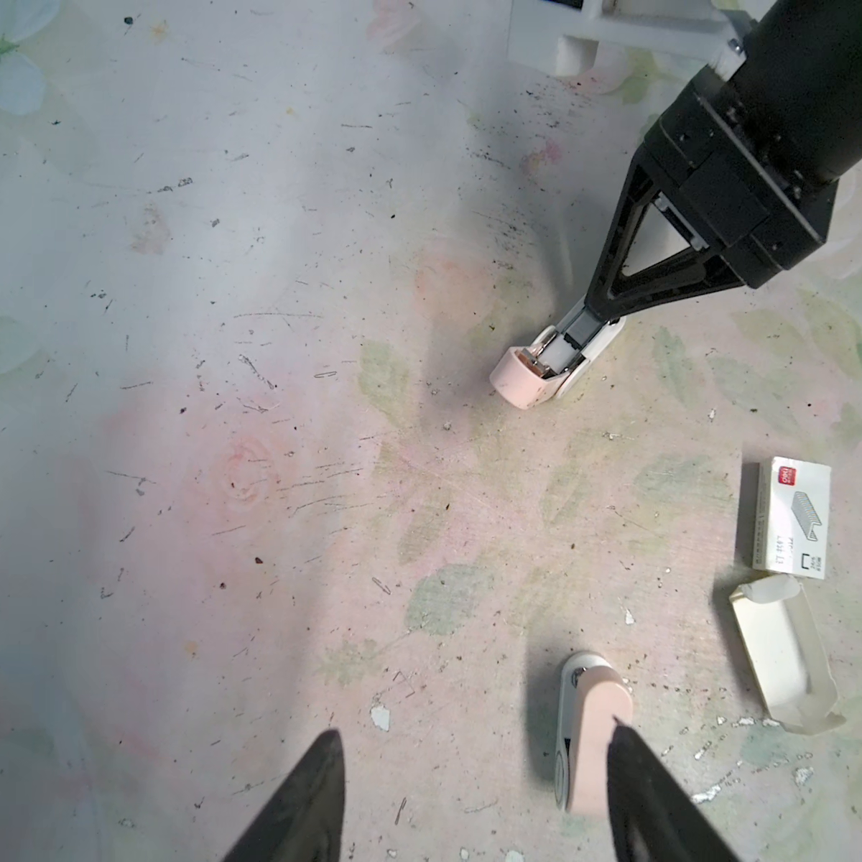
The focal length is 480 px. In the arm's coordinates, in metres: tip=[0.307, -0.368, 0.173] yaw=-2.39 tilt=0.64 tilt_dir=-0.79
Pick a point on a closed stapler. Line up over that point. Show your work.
Closed stapler: at (585, 708)
Spot straight below the gripper: (475, 628)
Offset right in the picture: about 0.048 m
Offset up in the picture: about -0.027 m
Picture right, in the arm's axes = (cos(yaw), sin(yaw)) = (cos(-2.39), sin(-2.39)) = (-0.731, -0.683)
Picture up, in the arm's axes = (-sin(yaw), cos(yaw)) = (0.683, -0.731)
Move = offset right * picture right + offset up * picture up = 0.048 * (-0.731, -0.683) + (-0.027) * (0.683, -0.731) = (-0.054, -0.013) m
Goal = tip + move = (0.307, -0.368) + (-0.054, -0.013) = (0.253, -0.381) m
Distance to move = sqrt((-0.054)^2 + (-0.013)^2) = 0.056 m
Lined up before moving (within 0.02 m)? 0.056 >= 0.02, so no
